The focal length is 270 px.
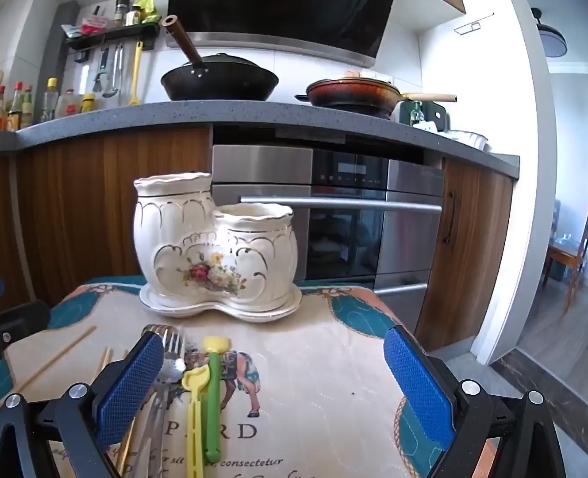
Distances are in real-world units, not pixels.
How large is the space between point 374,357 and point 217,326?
16.2 cm

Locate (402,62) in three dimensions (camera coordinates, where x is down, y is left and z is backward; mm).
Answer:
(-931, -584, -1129)

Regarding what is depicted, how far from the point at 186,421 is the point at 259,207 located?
229 mm

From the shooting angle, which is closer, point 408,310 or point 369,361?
point 369,361

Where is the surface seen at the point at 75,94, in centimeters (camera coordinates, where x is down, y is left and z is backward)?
(-60.8, 85.8, -71.7)

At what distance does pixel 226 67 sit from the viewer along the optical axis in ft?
1.949

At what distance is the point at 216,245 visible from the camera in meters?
0.249

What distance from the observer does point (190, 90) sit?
0.626m

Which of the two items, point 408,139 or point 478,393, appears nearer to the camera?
point 478,393

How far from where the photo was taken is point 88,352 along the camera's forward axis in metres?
0.190

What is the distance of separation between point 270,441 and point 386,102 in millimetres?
904

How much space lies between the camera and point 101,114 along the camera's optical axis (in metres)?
0.378

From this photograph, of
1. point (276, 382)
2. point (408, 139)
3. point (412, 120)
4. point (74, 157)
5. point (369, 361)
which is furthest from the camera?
point (412, 120)

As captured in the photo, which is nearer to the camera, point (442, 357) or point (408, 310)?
point (408, 310)

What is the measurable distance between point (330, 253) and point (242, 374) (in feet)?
1.456

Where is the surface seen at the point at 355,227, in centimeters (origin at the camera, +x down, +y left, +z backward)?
(-2.7, -14.3, -62.2)

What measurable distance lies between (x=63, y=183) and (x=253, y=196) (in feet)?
1.342

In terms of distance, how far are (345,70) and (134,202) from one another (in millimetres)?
1079

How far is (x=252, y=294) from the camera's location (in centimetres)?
25.7

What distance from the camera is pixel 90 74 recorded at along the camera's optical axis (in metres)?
0.730

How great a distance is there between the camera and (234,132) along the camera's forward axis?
1.773 ft

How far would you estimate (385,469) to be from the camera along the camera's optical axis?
11.4 cm

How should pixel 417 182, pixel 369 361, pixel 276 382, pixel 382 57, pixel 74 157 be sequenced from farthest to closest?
pixel 382 57, pixel 417 182, pixel 74 157, pixel 369 361, pixel 276 382
